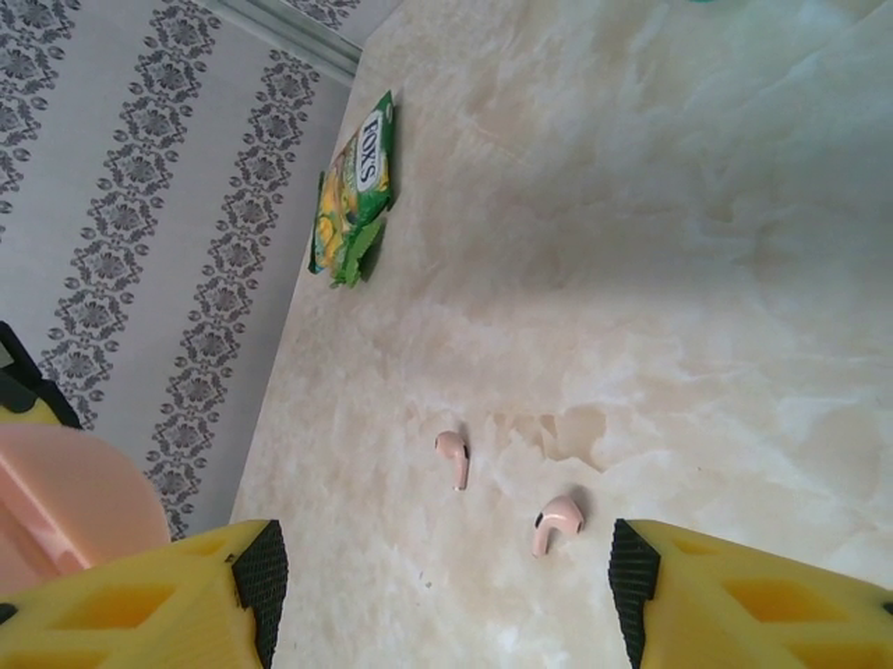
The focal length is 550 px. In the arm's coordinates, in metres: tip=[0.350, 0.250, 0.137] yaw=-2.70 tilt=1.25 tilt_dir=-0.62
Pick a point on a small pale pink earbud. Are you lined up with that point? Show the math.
Small pale pink earbud: at (560, 514)
Spot straight below the gripper: (811, 587)
Gap right in the image: about -0.083 m
Gap up in the image: about 0.034 m
Image right, in the arm's axes = (cos(yaw), sin(yaw)) = (cos(-2.70), sin(-2.70)) = (-0.904, -0.427)
Image up, in the arm's axes = (-sin(yaw), cos(yaw)) = (0.427, -0.904)
Move = gap right * image right + gap up * image up = -0.083 * (-0.904, -0.427) + 0.034 * (0.427, -0.904) = (0.090, 0.005) m
Target = tip + move = (0.350, 0.250) + (0.090, 0.005) = (0.440, 0.255) m
Length of the move = sqrt(0.090^2 + 0.005^2) = 0.090 m
Lined up (within 0.02 m)? 0.090 >= 0.02, so no
